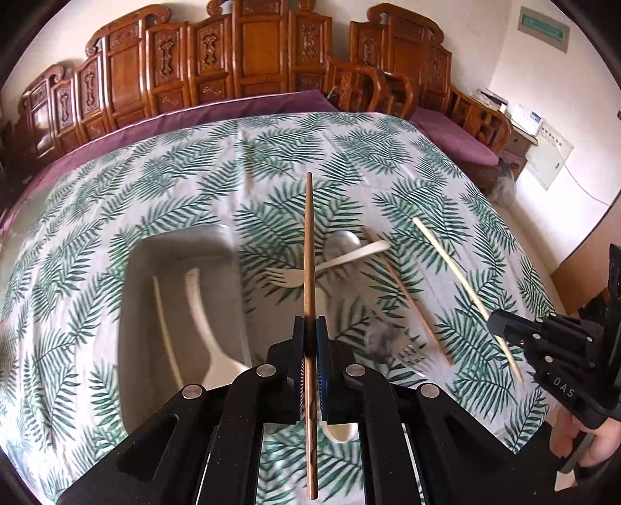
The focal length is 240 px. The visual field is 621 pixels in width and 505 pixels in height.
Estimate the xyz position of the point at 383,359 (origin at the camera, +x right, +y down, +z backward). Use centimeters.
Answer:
(7.4, 9.6, -22.0)

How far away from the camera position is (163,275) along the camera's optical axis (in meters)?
0.243

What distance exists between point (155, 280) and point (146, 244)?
4.7 centimetres

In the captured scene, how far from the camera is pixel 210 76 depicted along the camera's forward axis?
798 mm

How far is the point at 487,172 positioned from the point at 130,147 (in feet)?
4.689

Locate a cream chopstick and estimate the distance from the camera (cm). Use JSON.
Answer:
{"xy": [163, 326], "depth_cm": 21.3}

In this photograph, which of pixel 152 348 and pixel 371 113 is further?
pixel 371 113

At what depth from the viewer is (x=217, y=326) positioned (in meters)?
0.223

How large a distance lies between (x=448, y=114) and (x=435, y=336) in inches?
60.39

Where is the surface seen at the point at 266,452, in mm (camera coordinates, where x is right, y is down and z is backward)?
(-39, 166, -161)

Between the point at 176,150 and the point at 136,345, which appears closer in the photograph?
the point at 136,345

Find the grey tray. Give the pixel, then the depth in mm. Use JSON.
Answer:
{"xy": [132, 311], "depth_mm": 184}

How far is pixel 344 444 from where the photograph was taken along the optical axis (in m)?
0.170

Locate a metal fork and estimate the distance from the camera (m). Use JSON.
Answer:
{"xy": [411, 352], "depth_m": 0.225}

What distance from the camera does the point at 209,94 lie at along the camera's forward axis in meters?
0.867

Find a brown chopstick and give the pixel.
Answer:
(309, 249)

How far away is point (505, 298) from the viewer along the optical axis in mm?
271

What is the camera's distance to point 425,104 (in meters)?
1.093

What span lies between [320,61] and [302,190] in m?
1.035

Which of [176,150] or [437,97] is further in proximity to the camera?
[437,97]

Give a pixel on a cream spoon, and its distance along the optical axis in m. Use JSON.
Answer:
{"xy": [202, 311], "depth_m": 0.208}

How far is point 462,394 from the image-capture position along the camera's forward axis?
0.196 metres
